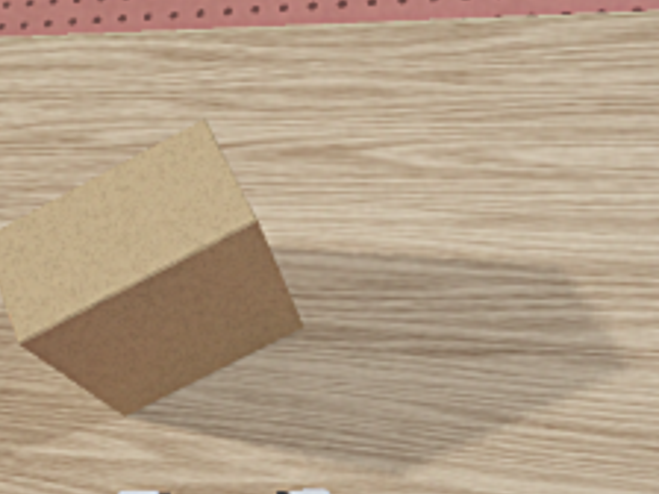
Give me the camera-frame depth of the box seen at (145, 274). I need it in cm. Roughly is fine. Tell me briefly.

Maybe 24 centimeters.

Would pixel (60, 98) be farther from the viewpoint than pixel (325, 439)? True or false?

True

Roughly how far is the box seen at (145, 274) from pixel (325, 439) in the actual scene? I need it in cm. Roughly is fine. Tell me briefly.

Somewhere around 10 centimeters.

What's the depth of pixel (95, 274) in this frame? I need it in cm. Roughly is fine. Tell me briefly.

Pixel (95, 274) sits about 24 centimeters away.

